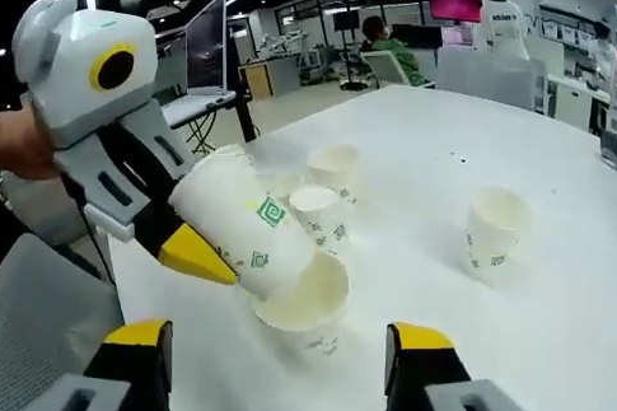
Q1. A speaker who always confuses left and right asks for 'the left one' of the white cup at (317,205) and the paper cup at (220,199) in this picture. Which do they actually want, the paper cup at (220,199) or the white cup at (317,205)?
A1. The white cup.

Q2. Which object has less sideways clearance from the picture's right border, the white cup at (317,205) or the paper cup at (220,199)?
A2. The white cup.

Q3. If a radar at the camera scanned the scene, which of the white cup at (317,205) or the paper cup at (220,199) would give the shorter echo delay?
A3. The paper cup.

